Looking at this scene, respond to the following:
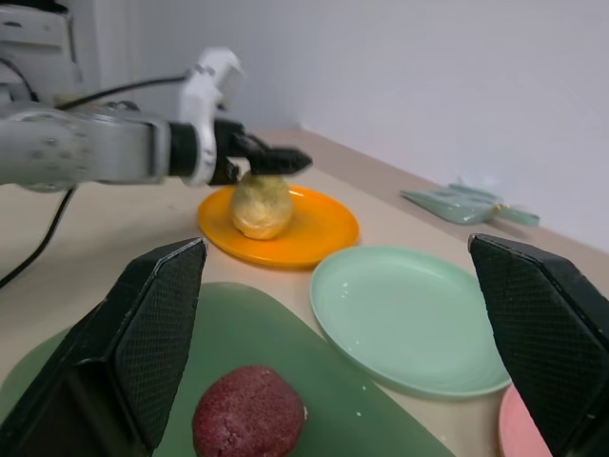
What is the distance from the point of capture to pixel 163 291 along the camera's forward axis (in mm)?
73

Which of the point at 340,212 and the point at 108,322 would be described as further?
the point at 340,212

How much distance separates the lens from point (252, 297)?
353 mm

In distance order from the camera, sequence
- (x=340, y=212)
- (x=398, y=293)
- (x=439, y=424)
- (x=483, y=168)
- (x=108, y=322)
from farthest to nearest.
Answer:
(x=483, y=168), (x=340, y=212), (x=398, y=293), (x=439, y=424), (x=108, y=322)

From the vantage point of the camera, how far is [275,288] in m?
0.37

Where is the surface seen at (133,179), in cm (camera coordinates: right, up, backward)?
(-13.4, 3.9, -30.2)

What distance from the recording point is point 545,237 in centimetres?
57.5

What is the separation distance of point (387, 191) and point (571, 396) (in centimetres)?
60.8

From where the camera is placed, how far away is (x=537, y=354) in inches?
2.83

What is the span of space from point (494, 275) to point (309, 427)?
200mm

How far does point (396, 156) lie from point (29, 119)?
26.21 inches

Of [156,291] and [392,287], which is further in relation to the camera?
[392,287]

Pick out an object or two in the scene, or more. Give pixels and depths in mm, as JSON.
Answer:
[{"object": "yellow pear", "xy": [262, 206], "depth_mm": 406}]

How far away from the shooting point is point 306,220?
1.646 feet

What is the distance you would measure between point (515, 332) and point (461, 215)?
54.5 cm

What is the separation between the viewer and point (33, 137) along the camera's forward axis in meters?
0.24

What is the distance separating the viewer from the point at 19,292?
1.040 feet

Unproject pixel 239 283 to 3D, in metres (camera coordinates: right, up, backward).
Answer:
(-0.060, -0.054, -0.373)
